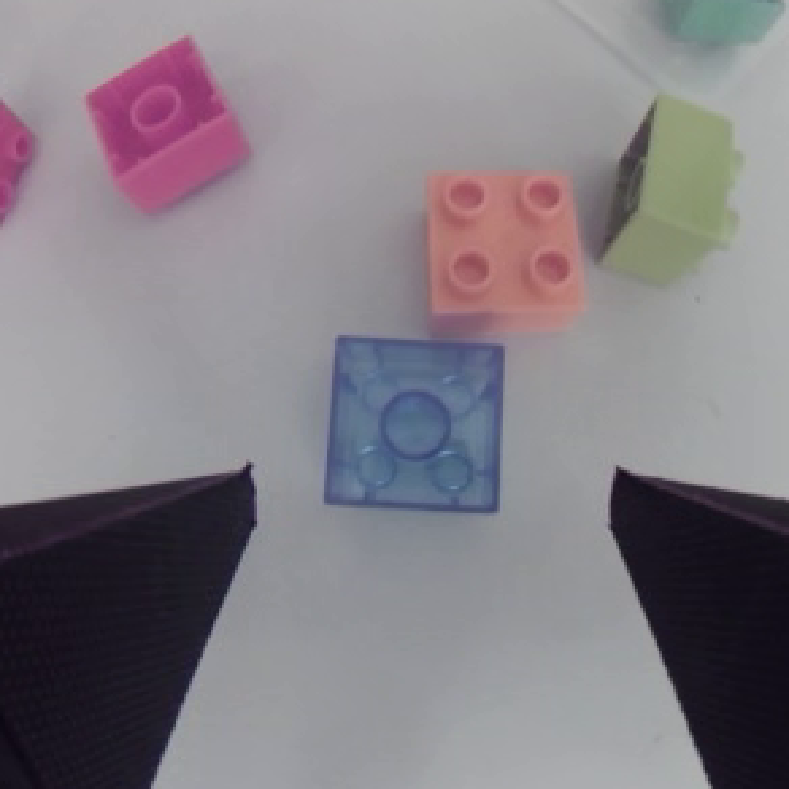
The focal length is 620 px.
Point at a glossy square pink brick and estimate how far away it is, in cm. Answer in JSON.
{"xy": [174, 141], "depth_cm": 12.3}
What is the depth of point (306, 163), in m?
0.148
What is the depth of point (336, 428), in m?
0.110
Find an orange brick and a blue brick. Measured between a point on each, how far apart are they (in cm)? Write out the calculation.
Orange brick: at (503, 220), depth ≈ 12.4 cm
Blue brick: at (414, 436), depth ≈ 11.1 cm
Offset in the image plane ≈ 4.5 cm
Depth offset = 12.4 - 11.1 = 1.3 cm
Total distance = sqrt(offset in the image plane^2 + depth offset^2) = sqrt(4.5^2 + 1.3^2) = 4.7 cm
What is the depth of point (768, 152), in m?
0.155
